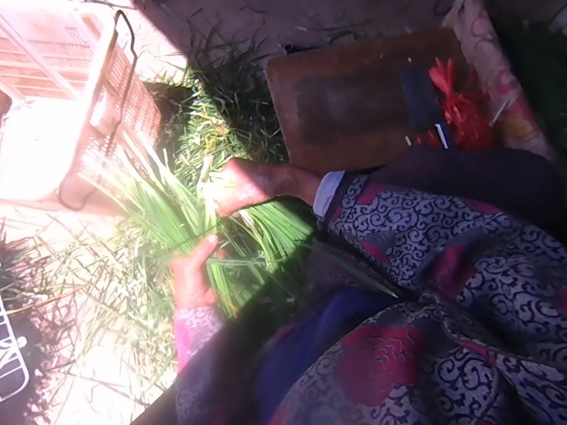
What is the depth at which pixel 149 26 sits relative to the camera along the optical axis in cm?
112.8

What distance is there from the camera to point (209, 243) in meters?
0.400

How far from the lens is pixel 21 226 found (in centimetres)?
89.9

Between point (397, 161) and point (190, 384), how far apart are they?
48.1cm

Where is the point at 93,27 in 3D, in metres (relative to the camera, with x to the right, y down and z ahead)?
(-0.473, -0.461, 0.674)

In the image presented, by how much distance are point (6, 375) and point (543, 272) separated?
1043mm

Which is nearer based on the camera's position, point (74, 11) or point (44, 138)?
point (74, 11)

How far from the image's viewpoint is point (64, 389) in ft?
2.521

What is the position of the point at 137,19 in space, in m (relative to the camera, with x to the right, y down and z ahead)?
(-0.615, -0.813, 1.138)

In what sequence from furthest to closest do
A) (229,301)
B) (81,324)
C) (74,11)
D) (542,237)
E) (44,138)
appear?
(44,138) → (81,324) → (74,11) → (229,301) → (542,237)

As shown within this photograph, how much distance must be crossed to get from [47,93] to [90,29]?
0.499 m

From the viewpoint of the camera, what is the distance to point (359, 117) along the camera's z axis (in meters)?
0.657

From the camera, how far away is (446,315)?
0.232m

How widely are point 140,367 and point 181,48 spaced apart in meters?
1.145

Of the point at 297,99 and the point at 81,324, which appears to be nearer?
the point at 297,99

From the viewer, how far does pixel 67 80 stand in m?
0.869

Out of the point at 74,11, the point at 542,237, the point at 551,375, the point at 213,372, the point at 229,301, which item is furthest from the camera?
the point at 74,11

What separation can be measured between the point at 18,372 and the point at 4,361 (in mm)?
44

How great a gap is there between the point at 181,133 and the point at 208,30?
1.700 ft

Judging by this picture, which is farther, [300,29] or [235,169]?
[300,29]

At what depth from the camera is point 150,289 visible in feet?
2.611

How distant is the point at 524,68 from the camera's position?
0.742m

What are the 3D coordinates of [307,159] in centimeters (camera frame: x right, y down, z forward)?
(5.7, -12.5, 64.1)
